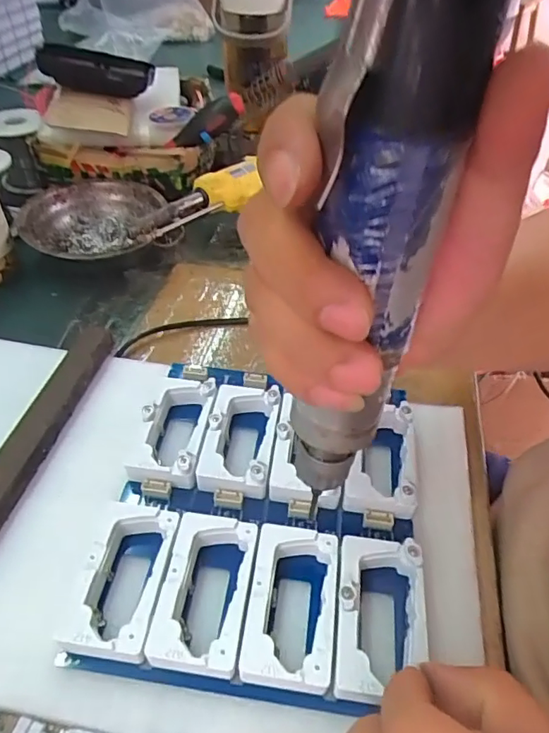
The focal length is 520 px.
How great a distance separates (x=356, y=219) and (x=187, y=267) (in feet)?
1.12

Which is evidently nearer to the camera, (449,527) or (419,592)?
(419,592)

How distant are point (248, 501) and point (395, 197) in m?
0.20

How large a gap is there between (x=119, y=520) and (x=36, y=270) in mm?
286

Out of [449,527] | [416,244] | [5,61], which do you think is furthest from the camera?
[5,61]

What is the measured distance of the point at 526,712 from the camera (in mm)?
185

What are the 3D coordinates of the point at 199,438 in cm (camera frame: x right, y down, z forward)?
(-4.4, 4.2, 30.1)

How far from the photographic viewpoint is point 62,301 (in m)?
0.44

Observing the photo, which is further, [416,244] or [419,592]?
[419,592]

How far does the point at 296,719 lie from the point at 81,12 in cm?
113.6

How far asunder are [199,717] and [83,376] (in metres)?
0.21

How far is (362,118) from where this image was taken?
0.426ft

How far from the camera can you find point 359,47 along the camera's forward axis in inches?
4.93

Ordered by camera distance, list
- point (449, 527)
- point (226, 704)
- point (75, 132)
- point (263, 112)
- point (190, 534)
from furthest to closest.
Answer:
point (263, 112) > point (75, 132) > point (449, 527) > point (190, 534) > point (226, 704)

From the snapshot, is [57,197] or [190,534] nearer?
[190,534]

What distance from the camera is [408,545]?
0.846 feet

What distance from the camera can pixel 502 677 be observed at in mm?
202

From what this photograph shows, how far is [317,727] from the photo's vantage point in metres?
0.22

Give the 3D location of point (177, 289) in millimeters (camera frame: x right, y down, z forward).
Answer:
(-84, -67, 447)

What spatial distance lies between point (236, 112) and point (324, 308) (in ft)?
1.30

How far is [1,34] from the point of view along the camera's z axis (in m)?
0.79

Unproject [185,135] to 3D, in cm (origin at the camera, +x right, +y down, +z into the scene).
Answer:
(-8.3, -21.6, 48.3)

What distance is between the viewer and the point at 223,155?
609 millimetres
